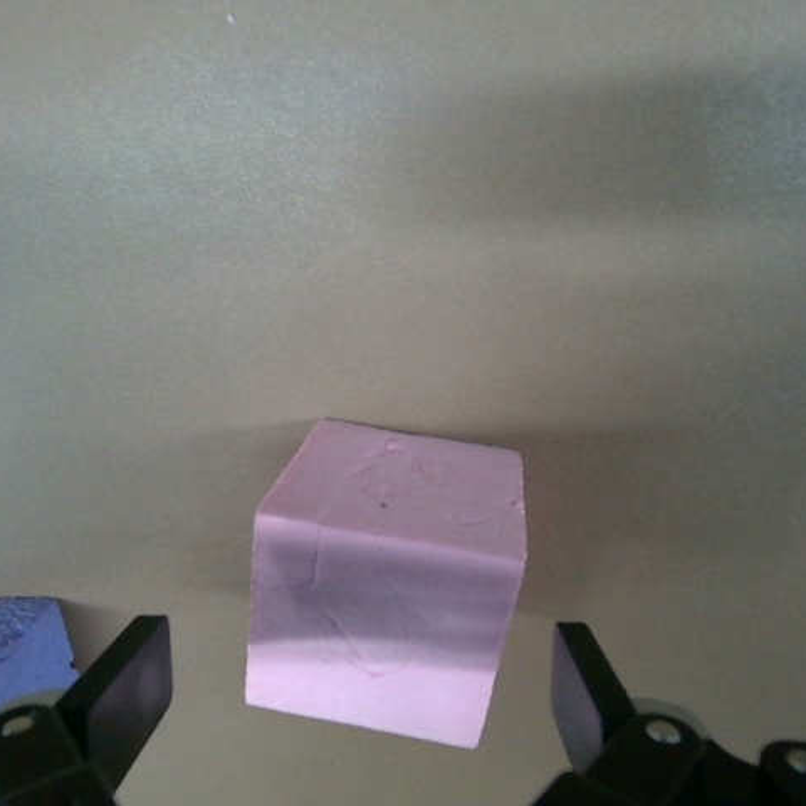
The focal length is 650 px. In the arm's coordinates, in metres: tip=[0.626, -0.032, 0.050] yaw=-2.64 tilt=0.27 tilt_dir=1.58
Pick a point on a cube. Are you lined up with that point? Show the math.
Cube: at (387, 580)
Where the gripper would land: (362, 656)
Error right in the image ≈ 0.007 m
Error up in the image ≈ 0.025 m
Image right, in the arm's axes = (cos(yaw), sin(yaw)) = (cos(-2.64), sin(-2.64)) = (-0.877, -0.481)
Image up, in the arm's axes = (-sin(yaw), cos(yaw)) = (0.481, -0.877)
Move = error right × image right + error up × image up = 0.007 × (-0.877, -0.481) + 0.025 × (0.481, -0.877) = (0.006, -0.025) m
Goal = tip + move = (0.626, -0.032) + (0.006, -0.025) = (0.632, -0.057) m
Length of the move = √(0.006² + (-0.025)²) = 0.026 m
Lined up (within 0.02 m)? 0.026 ≥ 0.02, so no
